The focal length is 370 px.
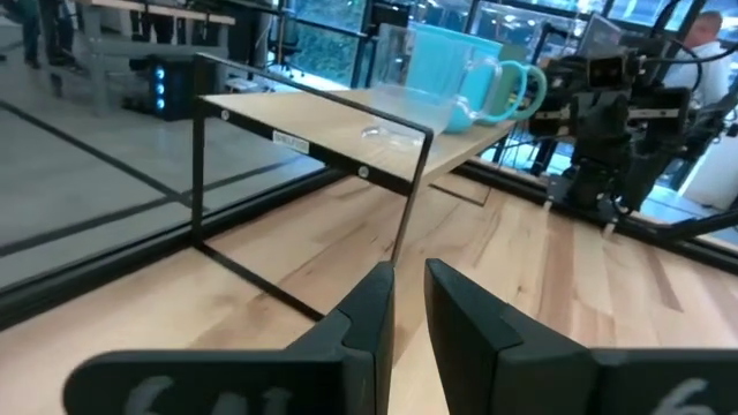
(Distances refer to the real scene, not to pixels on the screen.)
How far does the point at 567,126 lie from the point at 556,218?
179 millimetres

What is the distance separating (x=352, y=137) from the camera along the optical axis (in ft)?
0.934

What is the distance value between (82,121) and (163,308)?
3.203m

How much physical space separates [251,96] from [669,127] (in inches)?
19.64

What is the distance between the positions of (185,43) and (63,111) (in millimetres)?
1127

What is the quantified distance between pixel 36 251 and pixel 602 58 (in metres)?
1.940

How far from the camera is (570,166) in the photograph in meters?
0.705

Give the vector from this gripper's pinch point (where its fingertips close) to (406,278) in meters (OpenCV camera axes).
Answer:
(0.025, 0.052, 0.285)

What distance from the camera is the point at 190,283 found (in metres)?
0.318

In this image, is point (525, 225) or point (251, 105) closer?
point (251, 105)

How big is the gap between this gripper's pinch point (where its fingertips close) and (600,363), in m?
0.075

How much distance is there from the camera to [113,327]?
0.859ft

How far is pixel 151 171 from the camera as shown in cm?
227.5

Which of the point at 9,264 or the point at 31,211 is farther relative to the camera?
the point at 31,211

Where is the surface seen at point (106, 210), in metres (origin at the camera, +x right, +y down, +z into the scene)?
(-1.301, -0.006, 1.809)

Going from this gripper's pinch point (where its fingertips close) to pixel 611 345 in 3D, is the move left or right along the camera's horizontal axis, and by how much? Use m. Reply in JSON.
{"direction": "right", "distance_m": 0.228}

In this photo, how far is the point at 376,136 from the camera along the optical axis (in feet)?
0.958

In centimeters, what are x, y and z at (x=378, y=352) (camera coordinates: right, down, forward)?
(0.1, 2.3, 6.1)

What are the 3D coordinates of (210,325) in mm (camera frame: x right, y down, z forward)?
(-123, 86, 282)

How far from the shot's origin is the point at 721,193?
419.2cm

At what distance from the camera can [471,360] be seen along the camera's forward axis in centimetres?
6.9

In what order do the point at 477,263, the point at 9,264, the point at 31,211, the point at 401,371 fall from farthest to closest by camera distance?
the point at 31,211, the point at 9,264, the point at 477,263, the point at 401,371

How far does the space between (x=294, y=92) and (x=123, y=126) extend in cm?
307.6

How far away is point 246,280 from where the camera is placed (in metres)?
0.336

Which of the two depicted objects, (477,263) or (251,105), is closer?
(251,105)

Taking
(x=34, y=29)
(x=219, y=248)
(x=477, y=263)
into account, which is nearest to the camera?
(x=219, y=248)

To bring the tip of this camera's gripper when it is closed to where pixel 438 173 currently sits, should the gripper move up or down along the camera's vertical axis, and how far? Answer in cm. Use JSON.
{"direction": "up", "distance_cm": 4.8}
